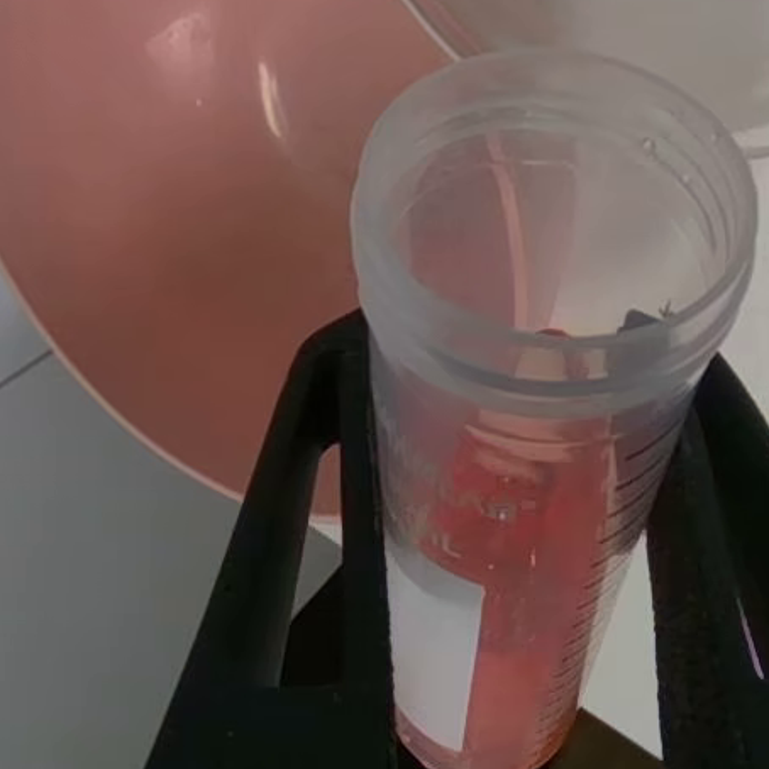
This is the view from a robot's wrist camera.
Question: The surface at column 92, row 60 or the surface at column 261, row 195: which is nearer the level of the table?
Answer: surface at column 261, row 195

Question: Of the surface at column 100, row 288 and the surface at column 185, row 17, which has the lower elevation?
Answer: surface at column 185, row 17

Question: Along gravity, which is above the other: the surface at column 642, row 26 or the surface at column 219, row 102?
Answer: surface at column 219, row 102

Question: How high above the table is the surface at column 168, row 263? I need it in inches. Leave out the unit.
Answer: 1.8

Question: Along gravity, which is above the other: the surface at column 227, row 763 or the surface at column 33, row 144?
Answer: surface at column 227, row 763

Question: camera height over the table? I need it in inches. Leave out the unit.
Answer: 8.6

